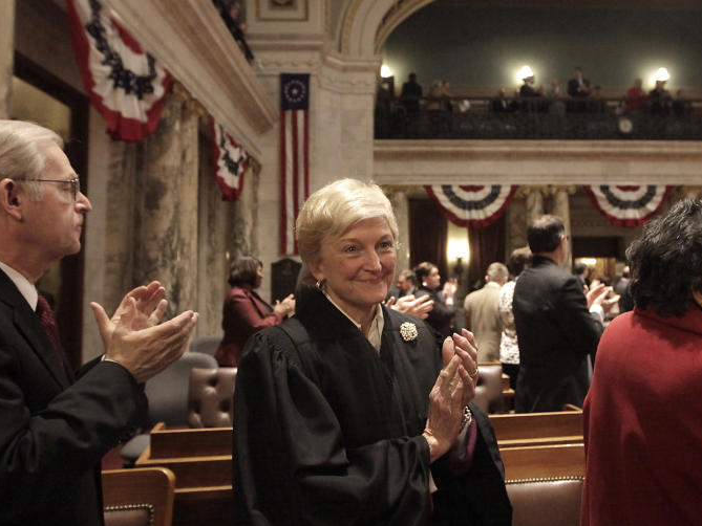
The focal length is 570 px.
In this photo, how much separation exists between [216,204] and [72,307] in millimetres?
4601

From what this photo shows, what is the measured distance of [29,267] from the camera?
52.8 inches

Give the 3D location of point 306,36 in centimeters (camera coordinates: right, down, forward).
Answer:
(-90, -468, 1195)

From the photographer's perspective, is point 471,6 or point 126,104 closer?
point 126,104

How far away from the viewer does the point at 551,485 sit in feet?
7.35

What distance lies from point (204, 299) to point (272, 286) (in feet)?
5.36

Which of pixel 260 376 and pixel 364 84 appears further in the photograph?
pixel 364 84

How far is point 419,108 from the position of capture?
14.9m

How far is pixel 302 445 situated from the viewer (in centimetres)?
127

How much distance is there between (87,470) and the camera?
4.06 ft

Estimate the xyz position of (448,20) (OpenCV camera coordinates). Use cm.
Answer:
(320, -791, 1880)

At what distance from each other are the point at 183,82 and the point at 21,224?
6.46 meters

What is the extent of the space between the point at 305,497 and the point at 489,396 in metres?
2.88

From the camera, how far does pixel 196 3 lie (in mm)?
6929

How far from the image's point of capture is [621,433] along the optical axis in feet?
4.65

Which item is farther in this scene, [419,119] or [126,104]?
[419,119]

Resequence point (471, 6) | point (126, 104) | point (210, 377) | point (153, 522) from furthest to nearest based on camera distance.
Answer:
point (471, 6)
point (126, 104)
point (210, 377)
point (153, 522)

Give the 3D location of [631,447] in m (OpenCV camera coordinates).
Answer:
(0.71, 0.47, 1.39)

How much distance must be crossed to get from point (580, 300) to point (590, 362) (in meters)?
0.74

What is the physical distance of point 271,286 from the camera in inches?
458

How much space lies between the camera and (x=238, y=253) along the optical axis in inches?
429

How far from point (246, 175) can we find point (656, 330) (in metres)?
10.1

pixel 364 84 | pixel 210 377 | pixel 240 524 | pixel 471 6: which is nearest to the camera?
pixel 240 524
